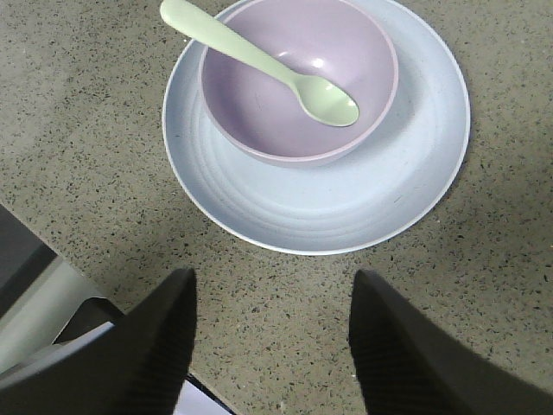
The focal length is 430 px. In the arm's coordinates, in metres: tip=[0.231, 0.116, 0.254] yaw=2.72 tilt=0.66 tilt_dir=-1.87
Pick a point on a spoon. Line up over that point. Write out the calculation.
Spoon: pixel (325, 103)
Spot straight below the gripper: (293, 309)
Gap right in the image ~ 0.025 m
Gap up in the image ~ 0.150 m
Image right, in the arm's axes = (cos(yaw), sin(yaw)) = (cos(2.72), sin(2.72)) = (-0.912, 0.409)
Image up, in the arm's axes = (-sin(yaw), cos(yaw)) = (-0.409, -0.912)
Move = gap right * image right + gap up * image up = 0.025 * (-0.912, 0.409) + 0.150 * (-0.409, -0.912) = (-0.084, -0.127) m
Goal = tip + move = (0.231, 0.116) + (-0.084, -0.127) = (0.147, -0.011) m
Distance to move = sqrt((-0.084)**2 + (-0.127)**2) = 0.152 m
Lined up before the move (within 0.02 m)? 0.152 >= 0.02, so no
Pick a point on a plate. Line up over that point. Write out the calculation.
Plate: pixel (350, 203)
Spot straight below the gripper: (293, 309)
Gap right in the image ~ 0.042 m
Gap up in the image ~ 0.076 m
Image right, in the arm's axes = (cos(yaw), sin(yaw)) = (cos(2.72), sin(2.72)) = (-0.912, 0.409)
Image up, in the arm's axes = (-sin(yaw), cos(yaw)) = (-0.409, -0.912)
Move = gap right * image right + gap up * image up = 0.042 * (-0.912, 0.409) + 0.076 * (-0.409, -0.912) = (-0.069, -0.052) m
Goal = tip + move = (0.231, 0.116) + (-0.069, -0.052) = (0.162, 0.064) m
Distance to move = sqrt((-0.069)**2 + (-0.052)**2) = 0.086 m
Lined up before the move (within 0.02 m)? 0.086 >= 0.02, so no
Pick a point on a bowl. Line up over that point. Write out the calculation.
Bowl: pixel (329, 39)
Spot straight below the gripper: (293, 309)
Gap right in the image ~ 0.027 m
Gap up in the image ~ 0.201 m
Image right, in the arm's axes = (cos(yaw), sin(yaw)) = (cos(2.72), sin(2.72)) = (-0.912, 0.409)
Image up, in the arm's axes = (-sin(yaw), cos(yaw)) = (-0.409, -0.912)
Move = gap right * image right + gap up * image up = 0.027 * (-0.912, 0.409) + 0.201 * (-0.409, -0.912) = (-0.107, -0.172) m
Goal = tip + move = (0.231, 0.116) + (-0.107, -0.172) = (0.124, -0.056) m
Distance to move = sqrt((-0.107)**2 + (-0.172)**2) = 0.203 m
Lined up before the move (within 0.02 m)? 0.203 >= 0.02, so no
